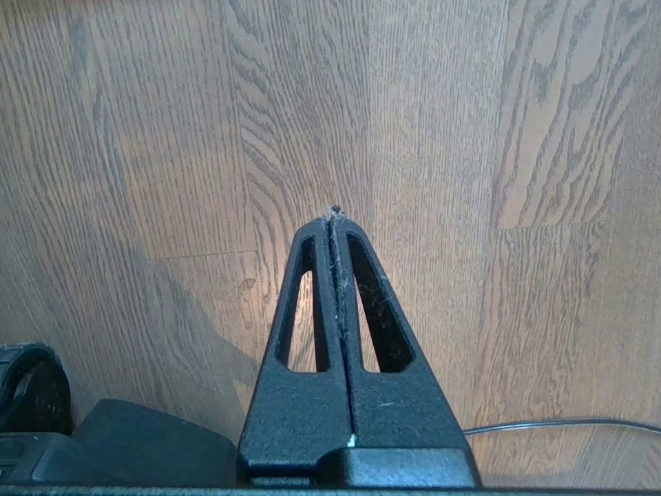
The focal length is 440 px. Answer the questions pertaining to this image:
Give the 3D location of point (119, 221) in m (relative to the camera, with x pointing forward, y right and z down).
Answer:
(0.445, -0.221, -0.027)

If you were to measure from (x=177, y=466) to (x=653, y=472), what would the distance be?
0.630 m

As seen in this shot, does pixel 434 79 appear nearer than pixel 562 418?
Yes

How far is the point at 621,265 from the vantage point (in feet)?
1.660

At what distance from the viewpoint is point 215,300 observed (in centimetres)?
48.7

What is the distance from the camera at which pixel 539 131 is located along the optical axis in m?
0.440

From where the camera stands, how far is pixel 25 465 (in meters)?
0.315

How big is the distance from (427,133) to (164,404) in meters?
0.443

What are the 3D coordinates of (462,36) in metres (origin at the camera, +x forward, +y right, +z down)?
(0.402, 0.115, -0.186)

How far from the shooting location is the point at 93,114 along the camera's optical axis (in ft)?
1.321

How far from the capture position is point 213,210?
1.470ft

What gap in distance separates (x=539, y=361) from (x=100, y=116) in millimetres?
549

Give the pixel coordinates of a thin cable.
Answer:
(594, 421)

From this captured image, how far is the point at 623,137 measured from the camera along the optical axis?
1.482 ft

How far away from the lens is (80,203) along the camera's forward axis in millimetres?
434

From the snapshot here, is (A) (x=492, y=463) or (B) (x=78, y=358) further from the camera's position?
(A) (x=492, y=463)

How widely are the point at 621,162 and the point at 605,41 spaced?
117 mm

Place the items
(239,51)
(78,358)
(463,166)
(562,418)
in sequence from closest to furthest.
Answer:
(239,51) → (463,166) → (78,358) → (562,418)
